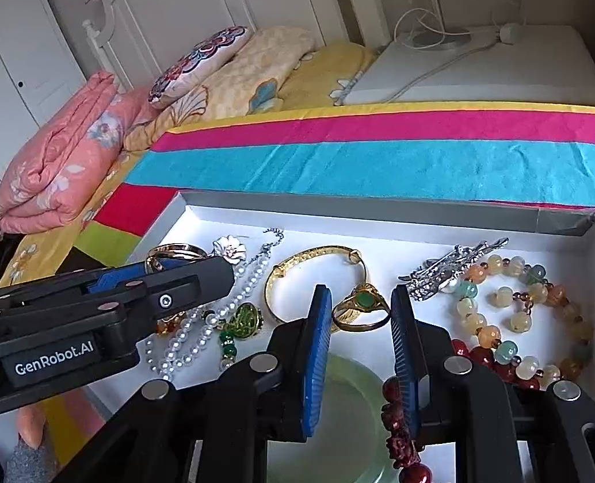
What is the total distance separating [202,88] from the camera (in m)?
0.858

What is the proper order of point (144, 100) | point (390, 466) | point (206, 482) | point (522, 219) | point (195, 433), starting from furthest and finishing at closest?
point (144, 100)
point (522, 219)
point (390, 466)
point (195, 433)
point (206, 482)

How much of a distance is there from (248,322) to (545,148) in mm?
226

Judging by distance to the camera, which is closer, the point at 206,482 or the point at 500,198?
the point at 206,482

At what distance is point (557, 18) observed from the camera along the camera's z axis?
58.8 cm

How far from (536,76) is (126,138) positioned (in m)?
1.170

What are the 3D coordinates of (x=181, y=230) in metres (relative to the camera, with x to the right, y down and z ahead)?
(-0.097, -0.008, 0.283)

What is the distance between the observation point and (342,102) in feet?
2.353

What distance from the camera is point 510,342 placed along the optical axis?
0.119m

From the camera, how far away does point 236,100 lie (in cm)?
81.2

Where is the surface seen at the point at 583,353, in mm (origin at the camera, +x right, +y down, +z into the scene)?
(115, 51, 106)

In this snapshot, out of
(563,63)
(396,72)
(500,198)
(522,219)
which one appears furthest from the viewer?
(396,72)

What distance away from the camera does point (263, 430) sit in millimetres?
69

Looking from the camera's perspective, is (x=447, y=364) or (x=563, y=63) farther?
(x=563, y=63)

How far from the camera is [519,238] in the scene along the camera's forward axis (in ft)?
0.497

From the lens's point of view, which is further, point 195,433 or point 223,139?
point 223,139

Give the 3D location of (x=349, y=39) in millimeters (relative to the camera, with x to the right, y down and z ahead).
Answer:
(138, -605, 935)

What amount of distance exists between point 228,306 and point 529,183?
7.90 inches

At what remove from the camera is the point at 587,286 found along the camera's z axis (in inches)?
4.66

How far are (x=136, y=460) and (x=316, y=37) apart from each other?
3.743 ft

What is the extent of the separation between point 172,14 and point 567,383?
5.003ft

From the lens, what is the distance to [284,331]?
97 millimetres

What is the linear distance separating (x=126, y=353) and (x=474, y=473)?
0.339 ft
